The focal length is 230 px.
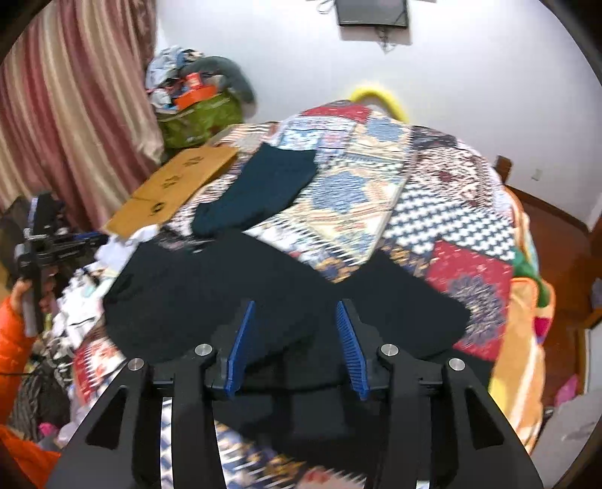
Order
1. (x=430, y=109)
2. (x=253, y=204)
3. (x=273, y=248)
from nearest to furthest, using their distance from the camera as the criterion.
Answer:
(x=273, y=248) → (x=253, y=204) → (x=430, y=109)

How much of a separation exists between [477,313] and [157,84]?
2218 mm

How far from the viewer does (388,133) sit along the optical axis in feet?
1.947

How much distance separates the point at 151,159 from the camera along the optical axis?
1414 millimetres

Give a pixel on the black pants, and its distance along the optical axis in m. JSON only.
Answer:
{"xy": [210, 297], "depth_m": 0.262}

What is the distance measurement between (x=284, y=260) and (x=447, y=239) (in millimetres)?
287

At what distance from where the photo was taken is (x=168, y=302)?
268mm

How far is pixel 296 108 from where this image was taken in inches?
56.66

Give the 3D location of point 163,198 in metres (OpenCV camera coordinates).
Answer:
(-0.436, -0.169, 0.676)

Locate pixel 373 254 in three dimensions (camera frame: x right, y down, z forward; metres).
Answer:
(0.121, 0.008, 0.337)

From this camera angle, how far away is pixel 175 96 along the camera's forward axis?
4.263 feet

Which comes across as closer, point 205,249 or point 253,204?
point 205,249

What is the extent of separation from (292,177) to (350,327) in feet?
1.597

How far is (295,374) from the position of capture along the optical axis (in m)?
0.193

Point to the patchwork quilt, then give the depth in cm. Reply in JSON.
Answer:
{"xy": [380, 195], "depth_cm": 39.1}

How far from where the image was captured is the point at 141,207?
2.207ft

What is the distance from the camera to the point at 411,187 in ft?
1.289

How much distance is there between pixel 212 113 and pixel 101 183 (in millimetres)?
920

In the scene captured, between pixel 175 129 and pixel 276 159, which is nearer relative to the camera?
pixel 276 159
